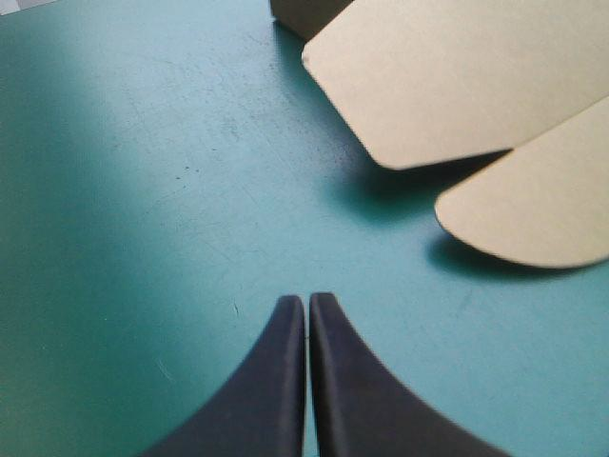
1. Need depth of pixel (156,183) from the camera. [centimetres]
39.4 cm.
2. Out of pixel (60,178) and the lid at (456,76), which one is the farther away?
Pixel (60,178).
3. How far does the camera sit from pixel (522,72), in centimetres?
33.5 cm.
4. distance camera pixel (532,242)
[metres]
0.308 m.
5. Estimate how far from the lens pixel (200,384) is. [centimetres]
27.5 cm.
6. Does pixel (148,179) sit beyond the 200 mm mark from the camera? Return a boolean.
True
